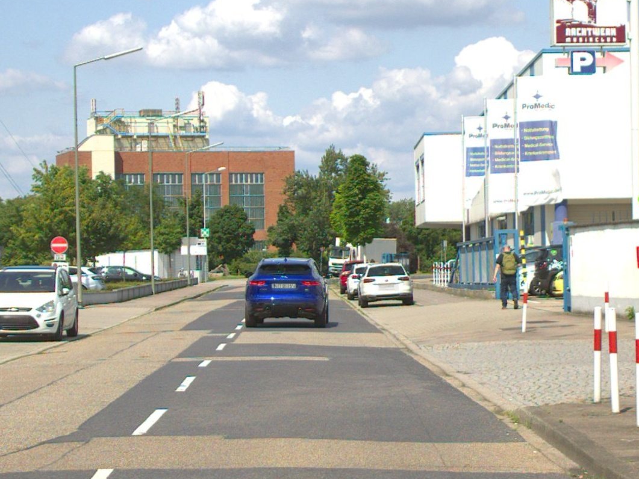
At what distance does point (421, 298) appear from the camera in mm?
70240

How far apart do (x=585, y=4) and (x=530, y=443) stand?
86.2 feet

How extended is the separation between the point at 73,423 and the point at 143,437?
1997 millimetres

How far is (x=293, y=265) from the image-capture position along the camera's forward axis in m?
48.0

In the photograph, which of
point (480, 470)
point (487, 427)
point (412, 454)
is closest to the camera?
point (480, 470)

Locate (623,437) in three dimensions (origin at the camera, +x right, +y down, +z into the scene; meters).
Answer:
(2.59, 1.67, 17.54)

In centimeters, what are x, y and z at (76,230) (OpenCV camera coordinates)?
(-935, -34, 7942)

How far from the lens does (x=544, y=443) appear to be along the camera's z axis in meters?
18.7

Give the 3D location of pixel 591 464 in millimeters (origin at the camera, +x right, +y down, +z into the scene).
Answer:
(2076, 1706, 15728)

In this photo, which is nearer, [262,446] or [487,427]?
[262,446]

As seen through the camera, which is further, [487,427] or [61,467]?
[487,427]

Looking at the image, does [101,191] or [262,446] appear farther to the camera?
[101,191]

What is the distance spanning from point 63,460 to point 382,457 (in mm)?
2690

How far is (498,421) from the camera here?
21.2 meters

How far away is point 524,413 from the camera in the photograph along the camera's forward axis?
22.2 m

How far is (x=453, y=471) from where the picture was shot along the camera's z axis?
16107 mm

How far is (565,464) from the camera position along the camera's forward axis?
16878 mm

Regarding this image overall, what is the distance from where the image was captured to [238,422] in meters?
21.0

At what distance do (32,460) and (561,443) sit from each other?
4495 mm

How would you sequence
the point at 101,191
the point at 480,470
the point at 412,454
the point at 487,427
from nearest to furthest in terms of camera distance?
the point at 480,470, the point at 412,454, the point at 487,427, the point at 101,191

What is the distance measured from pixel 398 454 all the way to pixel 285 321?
30655 millimetres

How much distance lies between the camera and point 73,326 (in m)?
44.2

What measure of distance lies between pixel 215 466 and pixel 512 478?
8.15 feet
